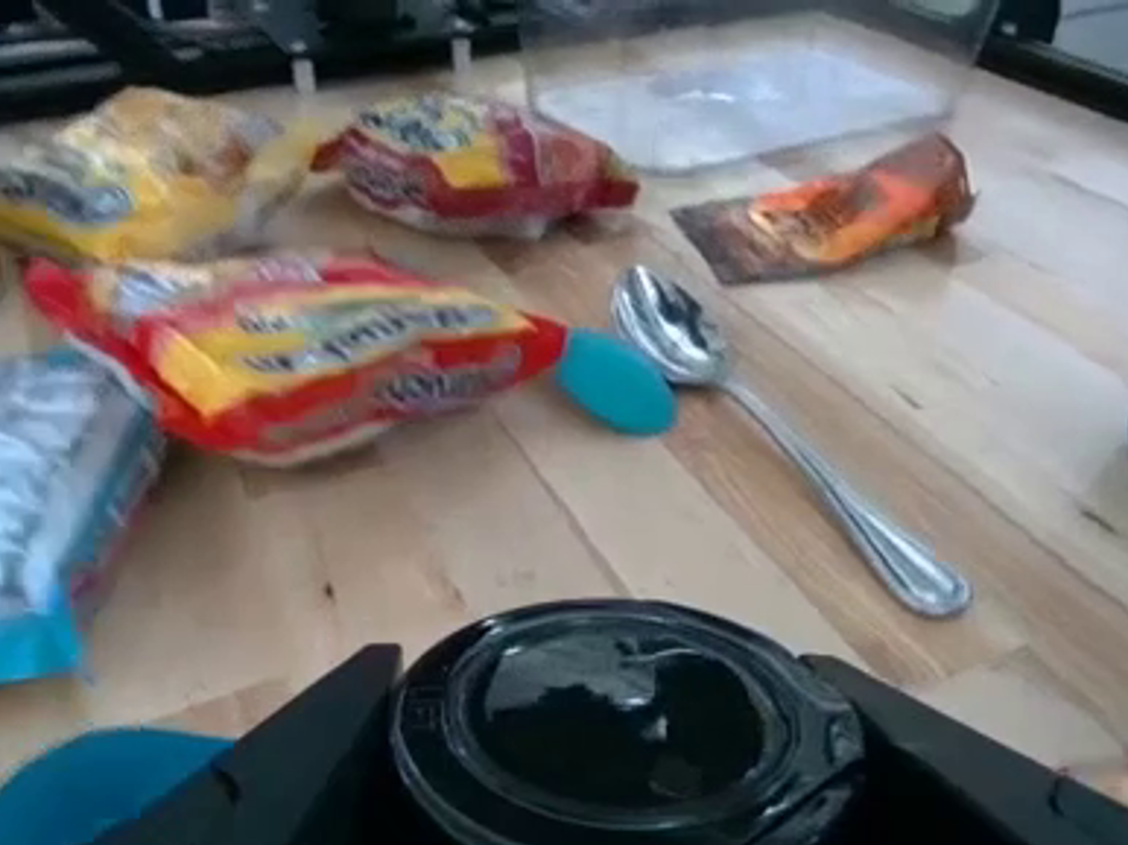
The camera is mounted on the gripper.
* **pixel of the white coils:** Not found.
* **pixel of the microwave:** Not in this picture.
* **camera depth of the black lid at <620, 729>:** 8.6 cm.
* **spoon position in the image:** <778, 440>
